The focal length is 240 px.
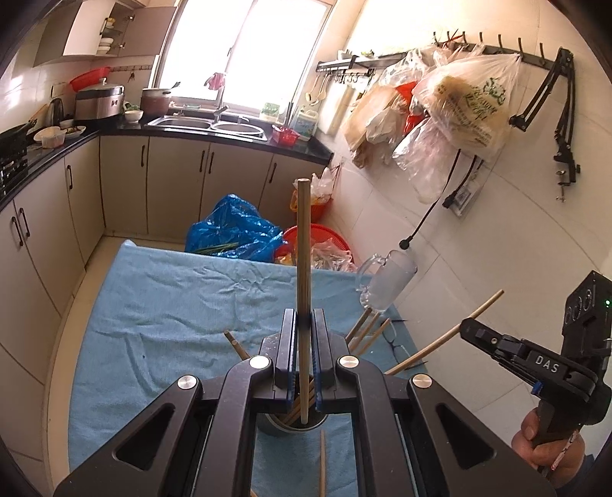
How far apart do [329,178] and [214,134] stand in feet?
2.208

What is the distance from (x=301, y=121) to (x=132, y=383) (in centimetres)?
173.6

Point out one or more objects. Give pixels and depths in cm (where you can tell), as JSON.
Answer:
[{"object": "blue bag", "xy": [232, 230], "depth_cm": 83.1}, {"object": "wooden chopstick", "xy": [302, 244]}, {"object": "metal holder", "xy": [270, 427]}, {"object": "blue cloth", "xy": [164, 306], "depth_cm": 37.1}]

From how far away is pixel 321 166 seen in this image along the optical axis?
1.364m

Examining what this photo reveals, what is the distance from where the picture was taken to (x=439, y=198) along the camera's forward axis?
0.620 m

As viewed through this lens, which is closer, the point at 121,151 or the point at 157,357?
the point at 157,357

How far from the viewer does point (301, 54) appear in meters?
1.317

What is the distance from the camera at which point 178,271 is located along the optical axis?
44.6cm

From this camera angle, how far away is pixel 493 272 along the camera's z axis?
0.449 metres

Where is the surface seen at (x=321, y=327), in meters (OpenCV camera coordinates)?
(0.008, 0.032, 0.102)

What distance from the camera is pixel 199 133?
1053 mm

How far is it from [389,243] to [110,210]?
5.394 feet

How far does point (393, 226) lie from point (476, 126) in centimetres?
49.4

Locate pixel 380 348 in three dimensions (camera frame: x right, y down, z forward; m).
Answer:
(0.169, 0.208, 0.475)

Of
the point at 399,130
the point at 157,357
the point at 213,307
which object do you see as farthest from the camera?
the point at 399,130

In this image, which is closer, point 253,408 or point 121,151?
point 253,408

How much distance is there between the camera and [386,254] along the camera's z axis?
2.762 feet

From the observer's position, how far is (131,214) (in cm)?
121.6
